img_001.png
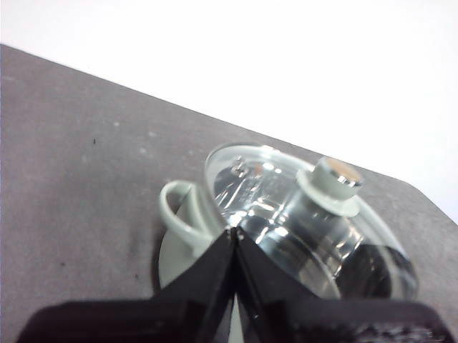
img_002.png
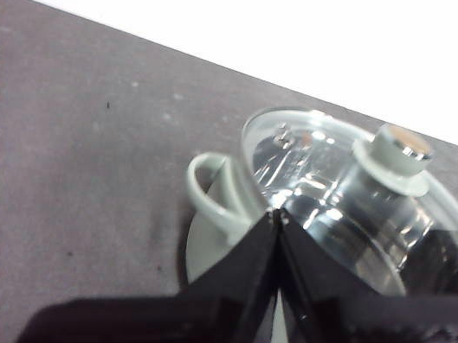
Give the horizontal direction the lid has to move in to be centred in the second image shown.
left
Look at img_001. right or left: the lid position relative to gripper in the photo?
right
